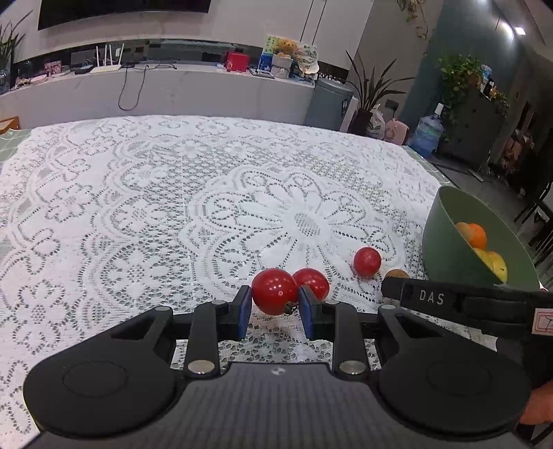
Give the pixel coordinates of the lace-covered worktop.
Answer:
(138,207)

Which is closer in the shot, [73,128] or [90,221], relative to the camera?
[90,221]

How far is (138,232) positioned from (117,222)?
0.029 m

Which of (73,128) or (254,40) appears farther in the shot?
(254,40)

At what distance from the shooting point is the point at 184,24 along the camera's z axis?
47.28 inches

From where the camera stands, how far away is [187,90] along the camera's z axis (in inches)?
52.86

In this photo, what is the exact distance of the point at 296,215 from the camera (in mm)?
290

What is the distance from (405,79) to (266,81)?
144.1 centimetres

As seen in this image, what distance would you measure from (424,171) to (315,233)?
17.97 inches

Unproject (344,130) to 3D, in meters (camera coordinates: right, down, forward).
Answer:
(0.525, -0.794, 1.888)

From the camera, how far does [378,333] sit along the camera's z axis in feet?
0.298

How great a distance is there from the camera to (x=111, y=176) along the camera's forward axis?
10.45 inches

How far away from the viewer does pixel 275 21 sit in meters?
1.364

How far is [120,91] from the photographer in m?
1.173

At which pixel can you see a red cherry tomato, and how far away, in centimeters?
(274, 290), 14.6 centimeters

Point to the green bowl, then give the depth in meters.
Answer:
(446,249), 0.225 meters

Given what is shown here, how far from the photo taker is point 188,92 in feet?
4.446

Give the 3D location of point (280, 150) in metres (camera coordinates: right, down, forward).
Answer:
(0.005, -0.132, 0.413)

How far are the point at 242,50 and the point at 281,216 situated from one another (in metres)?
1.777

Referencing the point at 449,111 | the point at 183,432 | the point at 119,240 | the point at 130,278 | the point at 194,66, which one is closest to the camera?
the point at 183,432
